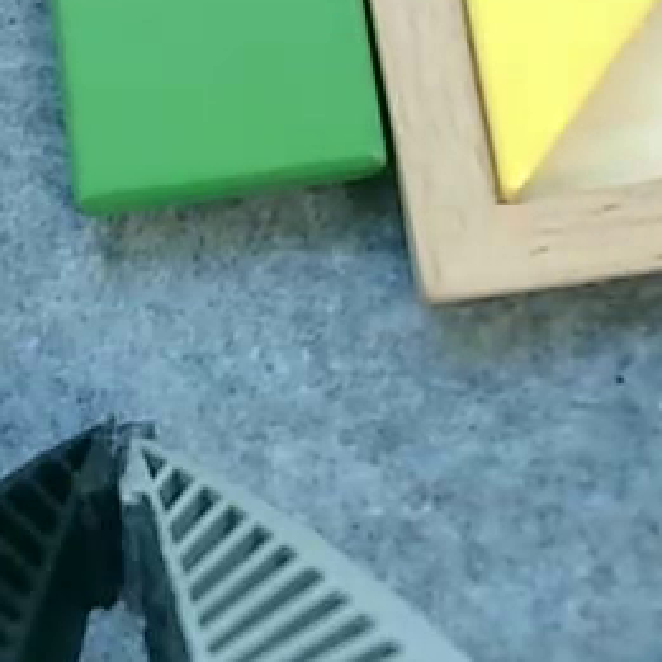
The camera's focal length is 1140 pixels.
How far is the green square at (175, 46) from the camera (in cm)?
12.3
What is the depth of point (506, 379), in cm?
12.6
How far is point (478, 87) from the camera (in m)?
0.121
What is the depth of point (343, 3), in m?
0.122
